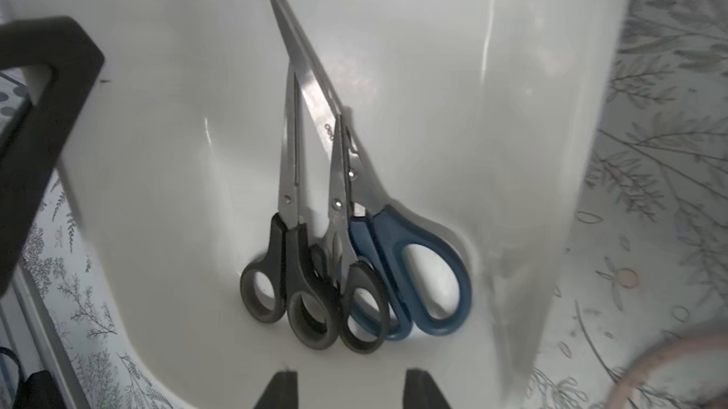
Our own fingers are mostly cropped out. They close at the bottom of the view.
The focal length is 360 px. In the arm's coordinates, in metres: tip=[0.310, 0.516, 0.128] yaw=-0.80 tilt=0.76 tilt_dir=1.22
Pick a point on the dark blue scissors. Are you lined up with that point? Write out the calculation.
Dark blue scissors: at (381, 231)
Spot straight below the gripper: (423, 334)
Error right in the image ≈ -0.013 m
Error up in the image ≈ 0.046 m
Image right, in the arm's axes = (cos(yaw), sin(yaw)) = (cos(-0.80), sin(-0.80)) = (0.697, -0.717)
Image up, in the arm's axes = (-sin(yaw), cos(yaw)) = (0.717, 0.697)
Move = error right × image right + error up × image up = -0.013 × (0.697, -0.717) + 0.046 × (0.717, 0.697) = (0.024, 0.041) m
Goal = tip + move = (0.310, 0.516) + (0.024, 0.041) = (0.334, 0.557) m
Length of the move = √(0.024² + 0.041²) = 0.048 m
Lined up (within 0.02 m)? 0.048 ≥ 0.02, so no
